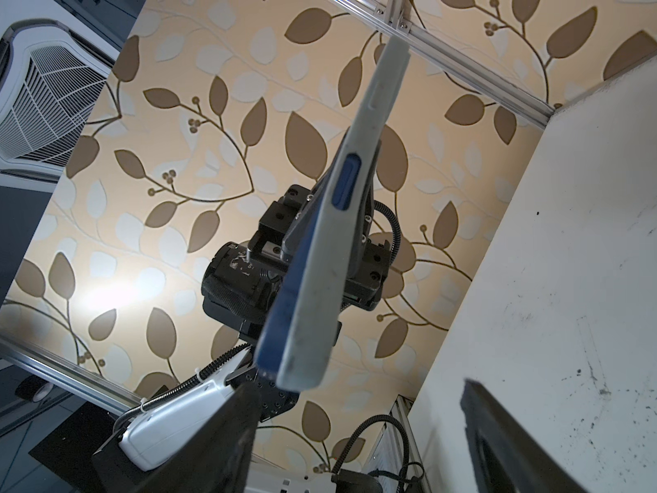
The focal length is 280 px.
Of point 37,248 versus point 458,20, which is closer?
point 458,20

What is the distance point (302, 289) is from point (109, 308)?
80.9 centimetres

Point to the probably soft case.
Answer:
(318,299)

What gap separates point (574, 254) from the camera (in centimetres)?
33.9

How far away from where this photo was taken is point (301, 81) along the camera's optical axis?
2.111 feet

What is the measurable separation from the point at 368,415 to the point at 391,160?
0.58 meters

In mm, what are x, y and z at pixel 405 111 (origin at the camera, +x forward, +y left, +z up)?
(632, -186, 297)

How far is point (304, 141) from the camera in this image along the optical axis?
651 mm

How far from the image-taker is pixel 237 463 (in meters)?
0.09

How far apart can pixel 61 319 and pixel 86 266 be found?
12.8 cm

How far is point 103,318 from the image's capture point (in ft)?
2.30

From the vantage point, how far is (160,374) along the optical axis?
2.305 feet

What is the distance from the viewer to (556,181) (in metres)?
0.44

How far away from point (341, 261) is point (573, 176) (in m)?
0.52

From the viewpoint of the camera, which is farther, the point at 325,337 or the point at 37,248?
the point at 37,248

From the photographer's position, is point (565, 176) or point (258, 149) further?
point (258, 149)

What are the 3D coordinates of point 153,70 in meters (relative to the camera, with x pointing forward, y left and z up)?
(0.656, 0.387, 0.369)

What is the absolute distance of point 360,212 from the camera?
0.313 feet
